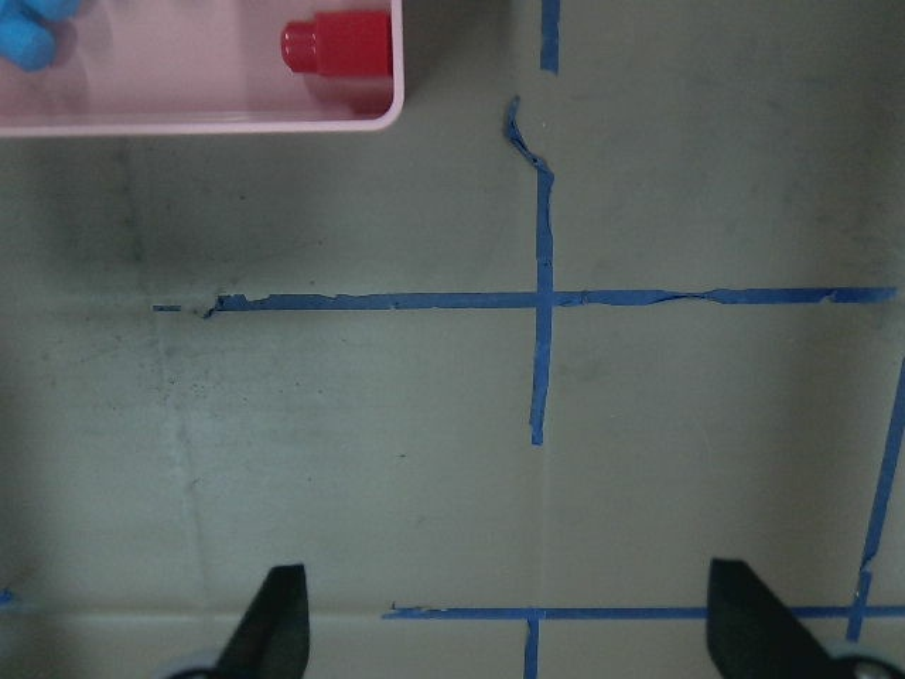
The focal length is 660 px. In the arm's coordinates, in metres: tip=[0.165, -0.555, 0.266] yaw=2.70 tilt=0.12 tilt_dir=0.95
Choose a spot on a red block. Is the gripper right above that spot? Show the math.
Red block: pixel (338, 43)
Where the gripper would land: (483, 332)
Gap right in the image ≈ -0.075 m
Gap up in the image ≈ 0.168 m
Image right, in the arm's axes = (cos(yaw), sin(yaw)) = (cos(2.70), sin(2.70)) = (-0.904, 0.427)
Image up, in the arm's axes = (-sin(yaw), cos(yaw)) = (-0.427, -0.904)
Move = gap right × image right + gap up × image up = -0.075 × (-0.904, 0.427) + 0.168 × (-0.427, -0.904) = (-0.004, -0.184) m
Target = tip + move = (0.165, -0.555) + (-0.004, -0.184) = (0.161, -0.739) m
Length of the move = √((-0.004)² + (-0.184)²) = 0.184 m
Lined up (within 0.02 m)? 0.184 ≥ 0.02, so no
